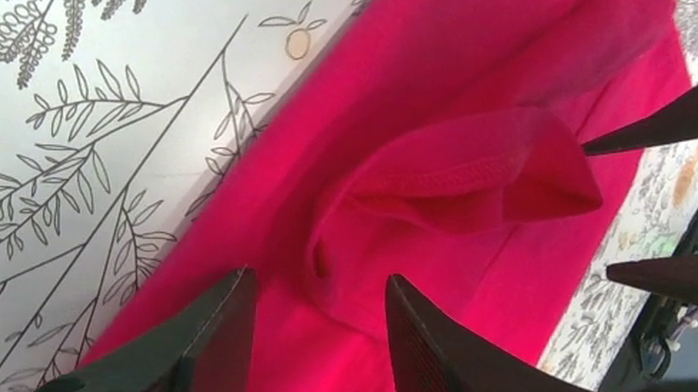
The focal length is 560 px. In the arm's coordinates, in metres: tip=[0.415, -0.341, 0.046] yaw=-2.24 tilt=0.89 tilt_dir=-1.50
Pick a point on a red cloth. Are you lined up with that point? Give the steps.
Red cloth: pixel (425, 160)
Where the gripper would land if lowered straight down: (269, 261)
Offset right in the image ≈ 0.041 m
Offset up in the image ≈ 0.027 m
Image right, in the arm's axes = (cos(yaw), sin(yaw)) = (cos(-2.24), sin(-2.24)) = (-0.620, -0.784)
Image up, in the arm's axes = (-sin(yaw), cos(yaw)) = (0.784, -0.620)
Move = offset right × image right + offset up × image up = 0.041 × (-0.620, -0.784) + 0.027 × (0.784, -0.620) = (-0.004, -0.049) m
Goal = tip + move = (0.415, -0.341) + (-0.004, -0.049) = (0.411, -0.390) m
Length of the move = √((-0.004)² + (-0.049)²) = 0.049 m
Lined up (within 0.02 m)? 0.049 ≥ 0.02, so no
